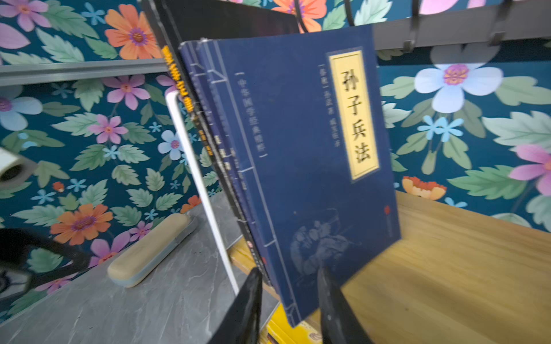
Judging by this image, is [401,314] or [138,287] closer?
[401,314]

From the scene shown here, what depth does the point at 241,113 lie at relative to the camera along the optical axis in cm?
12.0

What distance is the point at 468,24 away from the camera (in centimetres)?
20.5

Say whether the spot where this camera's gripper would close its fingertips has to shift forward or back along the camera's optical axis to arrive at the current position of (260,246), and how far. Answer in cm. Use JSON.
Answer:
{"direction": "forward", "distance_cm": 4.8}

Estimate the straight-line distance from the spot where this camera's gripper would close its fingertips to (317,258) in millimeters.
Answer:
65

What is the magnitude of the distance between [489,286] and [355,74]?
7.68 inches

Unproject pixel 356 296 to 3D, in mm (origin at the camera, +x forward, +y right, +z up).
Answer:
(159, 56, -101)

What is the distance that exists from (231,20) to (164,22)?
0.050 m

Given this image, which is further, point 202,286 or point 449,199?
point 202,286

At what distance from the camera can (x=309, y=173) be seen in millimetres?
143

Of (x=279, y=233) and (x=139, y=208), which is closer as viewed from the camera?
(x=279, y=233)

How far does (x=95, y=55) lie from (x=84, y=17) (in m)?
0.064

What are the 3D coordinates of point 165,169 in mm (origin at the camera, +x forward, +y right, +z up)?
(595, -378, -11)

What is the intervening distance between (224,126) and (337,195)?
0.098 meters

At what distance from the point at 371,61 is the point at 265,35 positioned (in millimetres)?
93

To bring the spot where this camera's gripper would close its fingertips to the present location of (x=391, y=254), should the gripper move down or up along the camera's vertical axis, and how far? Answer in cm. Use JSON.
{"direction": "down", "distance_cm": 3.1}

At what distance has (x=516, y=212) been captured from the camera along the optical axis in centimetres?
27.0

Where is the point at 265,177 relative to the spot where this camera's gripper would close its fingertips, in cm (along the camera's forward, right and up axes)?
(3.5, -1.4, 4.3)

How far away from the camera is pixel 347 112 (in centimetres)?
15.3

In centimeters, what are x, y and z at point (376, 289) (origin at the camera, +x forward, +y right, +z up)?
(16.3, 7.4, -9.8)

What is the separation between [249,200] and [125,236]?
2.067ft

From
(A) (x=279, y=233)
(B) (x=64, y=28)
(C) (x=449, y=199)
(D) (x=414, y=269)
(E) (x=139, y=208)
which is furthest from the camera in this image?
(E) (x=139, y=208)

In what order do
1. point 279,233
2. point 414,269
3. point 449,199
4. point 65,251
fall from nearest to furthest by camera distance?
point 279,233
point 414,269
point 65,251
point 449,199

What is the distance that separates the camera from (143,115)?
51.9cm

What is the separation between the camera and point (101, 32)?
1.383 ft

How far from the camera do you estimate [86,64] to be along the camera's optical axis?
38.9 centimetres

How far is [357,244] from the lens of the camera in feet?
0.558
